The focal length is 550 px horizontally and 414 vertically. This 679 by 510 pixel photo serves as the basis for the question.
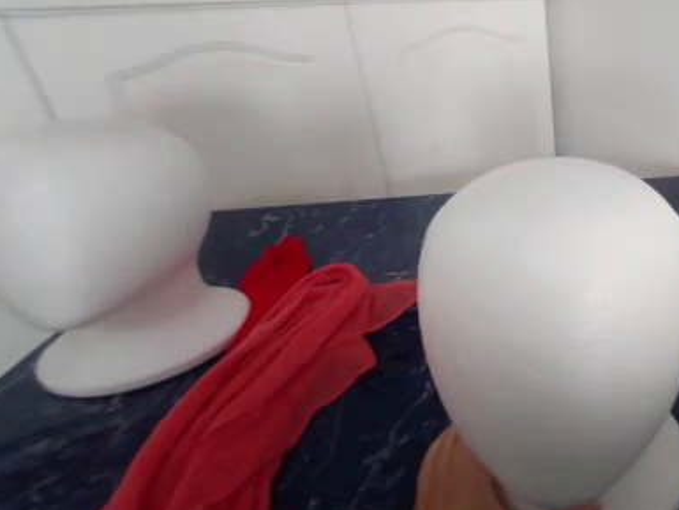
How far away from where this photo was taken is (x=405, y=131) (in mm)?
1049

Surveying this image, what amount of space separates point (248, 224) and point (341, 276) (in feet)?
1.075

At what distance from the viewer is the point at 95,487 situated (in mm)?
554

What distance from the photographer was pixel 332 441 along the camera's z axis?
512 millimetres

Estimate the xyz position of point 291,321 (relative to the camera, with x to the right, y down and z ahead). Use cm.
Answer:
(-3.5, 7.5, 60.2)

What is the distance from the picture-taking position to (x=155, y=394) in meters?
0.632

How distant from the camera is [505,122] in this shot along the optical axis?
1.087 m

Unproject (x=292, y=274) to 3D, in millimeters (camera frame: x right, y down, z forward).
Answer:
(-47, 25, 733)

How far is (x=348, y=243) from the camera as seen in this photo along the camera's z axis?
0.828m

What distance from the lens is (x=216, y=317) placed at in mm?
663

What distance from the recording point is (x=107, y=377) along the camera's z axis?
637mm

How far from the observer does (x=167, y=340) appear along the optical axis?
62.2cm

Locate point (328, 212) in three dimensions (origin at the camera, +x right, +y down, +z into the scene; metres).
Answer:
(-0.018, -0.086, 0.944)
